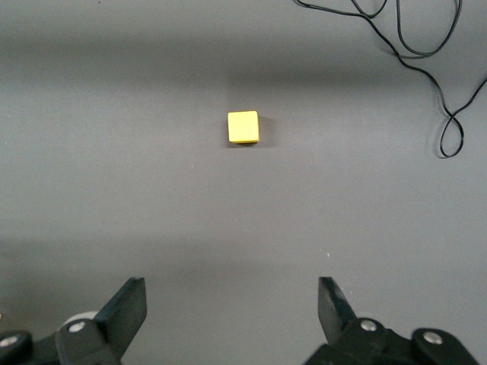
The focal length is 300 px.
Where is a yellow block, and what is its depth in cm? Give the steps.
Pixel: (242, 122)
Endpoints: (242, 112), (244, 142)
Size in pixels = √((244 − 242)² + (142 − 112)²) = 30 px
True size ≈ 5.2 cm
Distance = focal length × true size ÷ size in pixels = 300 × 5.2 ÷ 30 = 52.0 cm
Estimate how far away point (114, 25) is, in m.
0.557
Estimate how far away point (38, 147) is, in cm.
58.4
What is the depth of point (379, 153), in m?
0.532
